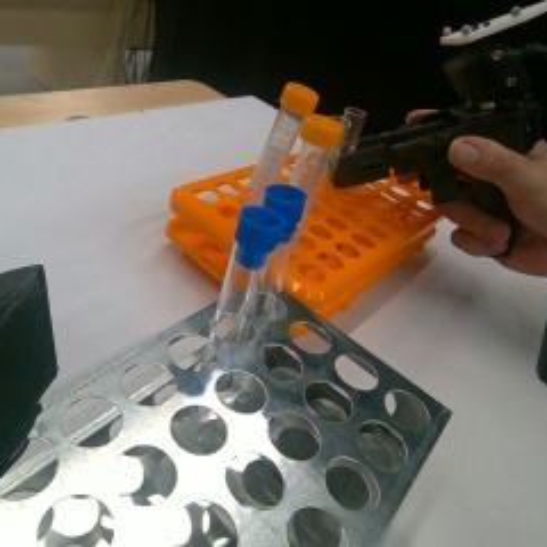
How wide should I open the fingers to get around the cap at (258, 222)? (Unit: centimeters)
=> Around 1.6 cm across.
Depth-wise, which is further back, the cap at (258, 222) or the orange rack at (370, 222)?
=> That's the orange rack.
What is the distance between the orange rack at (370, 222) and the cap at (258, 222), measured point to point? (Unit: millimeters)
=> Straight line: 206 mm.
